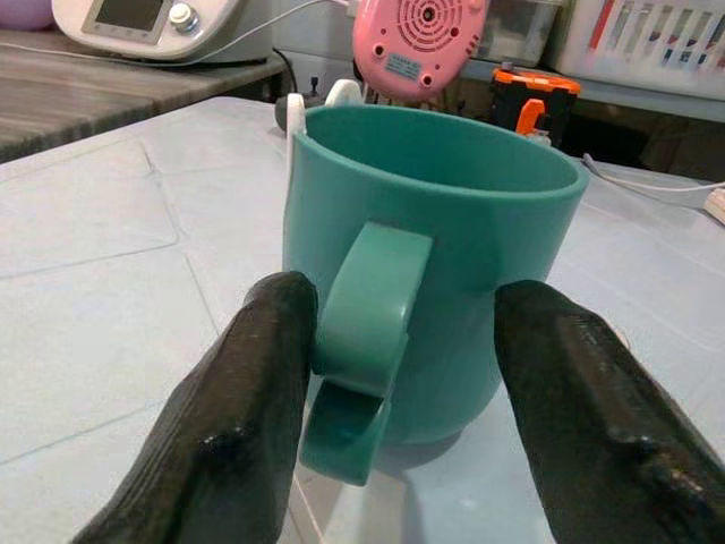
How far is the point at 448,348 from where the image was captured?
10.8cm

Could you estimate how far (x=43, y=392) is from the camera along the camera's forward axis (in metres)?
0.149

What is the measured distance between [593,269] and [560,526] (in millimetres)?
245

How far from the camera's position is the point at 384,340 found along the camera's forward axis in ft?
0.262

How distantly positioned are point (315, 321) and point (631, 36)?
0.519 metres

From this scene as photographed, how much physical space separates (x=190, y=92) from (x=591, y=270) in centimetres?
47.1

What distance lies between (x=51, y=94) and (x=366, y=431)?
0.488 meters

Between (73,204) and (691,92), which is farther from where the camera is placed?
(691,92)

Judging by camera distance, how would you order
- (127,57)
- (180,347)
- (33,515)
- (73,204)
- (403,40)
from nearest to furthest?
1. (33,515)
2. (180,347)
3. (73,204)
4. (403,40)
5. (127,57)

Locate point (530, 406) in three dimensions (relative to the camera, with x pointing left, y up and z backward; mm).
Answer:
(-28, -24, -77)

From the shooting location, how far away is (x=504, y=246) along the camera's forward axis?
97 millimetres

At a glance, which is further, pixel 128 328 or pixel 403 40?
pixel 403 40

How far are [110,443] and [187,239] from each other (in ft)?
0.419

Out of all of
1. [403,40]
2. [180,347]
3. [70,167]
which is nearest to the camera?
[180,347]

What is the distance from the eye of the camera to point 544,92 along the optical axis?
425mm

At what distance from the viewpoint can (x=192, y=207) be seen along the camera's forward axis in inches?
10.94

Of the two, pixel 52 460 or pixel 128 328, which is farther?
pixel 128 328

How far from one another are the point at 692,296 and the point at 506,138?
0.191 meters

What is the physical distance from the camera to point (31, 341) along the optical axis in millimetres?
167

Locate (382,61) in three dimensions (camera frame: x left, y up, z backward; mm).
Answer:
(-21, 199, -453)

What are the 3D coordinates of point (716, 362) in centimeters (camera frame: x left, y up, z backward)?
(-16.7, -4.6, -21.6)

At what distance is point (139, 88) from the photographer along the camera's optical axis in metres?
0.496

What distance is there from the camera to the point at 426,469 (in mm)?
142
